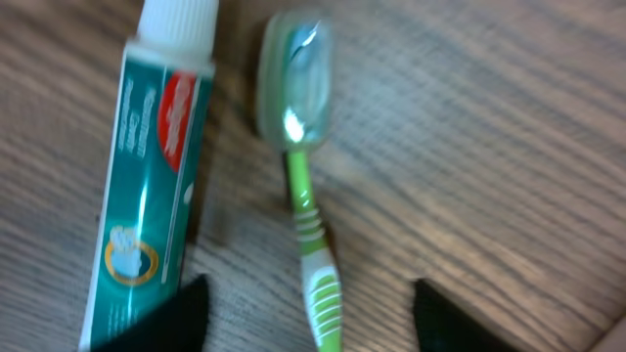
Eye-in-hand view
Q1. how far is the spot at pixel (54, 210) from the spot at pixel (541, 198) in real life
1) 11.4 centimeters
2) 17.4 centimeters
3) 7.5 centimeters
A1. 2) 17.4 centimeters

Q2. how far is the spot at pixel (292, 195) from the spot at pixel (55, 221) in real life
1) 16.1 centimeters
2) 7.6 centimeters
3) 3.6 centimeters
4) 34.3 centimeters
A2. 2) 7.6 centimeters

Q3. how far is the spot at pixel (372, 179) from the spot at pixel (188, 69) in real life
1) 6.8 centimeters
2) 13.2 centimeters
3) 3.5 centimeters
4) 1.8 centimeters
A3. 1) 6.8 centimeters

